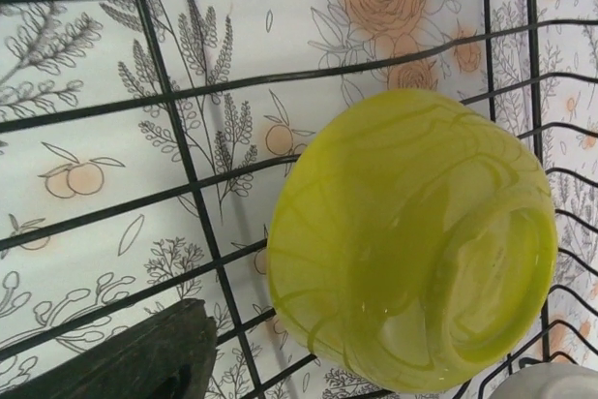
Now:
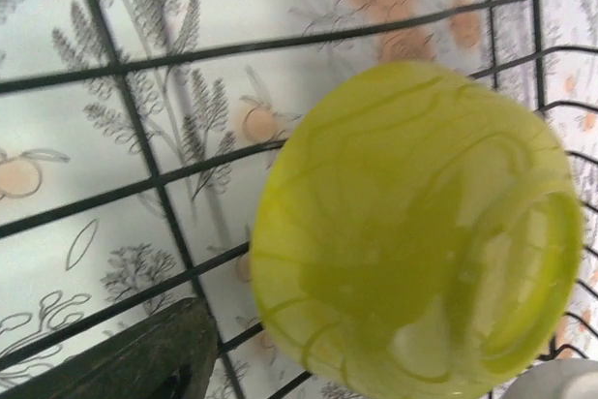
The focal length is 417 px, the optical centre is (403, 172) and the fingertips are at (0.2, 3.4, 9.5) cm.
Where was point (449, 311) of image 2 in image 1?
[427, 304]
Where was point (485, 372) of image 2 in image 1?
[461, 360]
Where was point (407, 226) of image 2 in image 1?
[396, 230]
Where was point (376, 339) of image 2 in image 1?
[368, 327]
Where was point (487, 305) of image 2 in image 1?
[465, 301]
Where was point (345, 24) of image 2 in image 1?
[357, 53]
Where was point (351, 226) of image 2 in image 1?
[350, 228]
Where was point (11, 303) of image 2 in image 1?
[75, 280]
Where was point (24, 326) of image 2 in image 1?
[84, 299]
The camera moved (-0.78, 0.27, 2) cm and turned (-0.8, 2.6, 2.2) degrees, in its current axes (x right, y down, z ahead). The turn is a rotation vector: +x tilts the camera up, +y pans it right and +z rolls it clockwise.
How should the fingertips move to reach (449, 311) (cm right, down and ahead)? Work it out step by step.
Match in image 1: (427, 304)
Lens distortion: small
Without the rotation = (427, 304) rotated by (0.8, -2.6, -2.2) degrees = (413, 297)
Shift in x = 413 - 449 = -36 px
Pixels from centre = 413 - 403 = 10 px
Depth = (focal length * move right - pixels from centre * move ahead) / shift = (417 * (-0.78) - 10 * 2) / (-36) = (-325.26 - 20) / (-36) = -345.26 / (-36) = 9.6 cm
Right of the camera = (x - centre x) * depth / focal length = (449 - 403) * 9.6 / 417 = 1.1 cm
Down from the camera = (y - centre y) * depth / focal length = (311 - 172) * 9.6 / 417 = 3.2 cm
Offset = (right, down, depth) - fingertips = (1.1, 3.2, 9.6) - (0.2, 3.4, 9.5) = (0.9, -0.2, 0.1) cm
Between the fingers? yes
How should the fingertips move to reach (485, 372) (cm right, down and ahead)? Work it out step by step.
Match in image 1: (461, 360)
Lens distortion: small
Without the rotation = (461, 360) rotated by (0.8, -2.6, -2.2) degrees = (448, 350)
Shift in x = 448 - 485 = -37 px
Pixels from centre = 448 - 403 = 45 px
Depth = (focal length * move right - pixels from centre * move ahead) / shift = (417 * (-0.78) - 45 * 2) / (-37) = (-325.26 - 90) / (-37) = -415.26 / (-37) = 11.2 cm
Right of the camera = (x - centre x) * depth / focal length = (485 - 403) * 11.2 / 417 = 2.2 cm
Down from the camera = (y - centre y) * depth / focal length = (372 - 172) * 11.2 / 417 = 5.4 cm
Offset = (right, down, depth) - fingertips = (2.2, 5.4, 11.2) - (0.2, 3.4, 9.5) = (2.0, 2.0, 1.7) cm
Between the fingers? no
